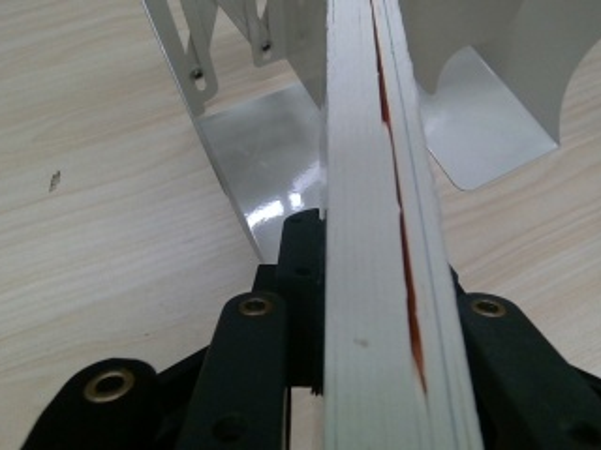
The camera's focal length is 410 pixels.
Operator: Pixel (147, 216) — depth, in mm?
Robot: approx. 263 mm
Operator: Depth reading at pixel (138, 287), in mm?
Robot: approx. 244 mm
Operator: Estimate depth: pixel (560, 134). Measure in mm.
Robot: approx. 284 mm
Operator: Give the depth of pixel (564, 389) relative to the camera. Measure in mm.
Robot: approx. 56 mm
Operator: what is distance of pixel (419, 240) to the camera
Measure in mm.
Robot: approx. 73 mm
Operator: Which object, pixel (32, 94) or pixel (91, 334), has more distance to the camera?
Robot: pixel (32, 94)
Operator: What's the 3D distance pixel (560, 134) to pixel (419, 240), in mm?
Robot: approx. 276 mm
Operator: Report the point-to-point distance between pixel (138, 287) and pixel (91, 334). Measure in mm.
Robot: approx. 35 mm
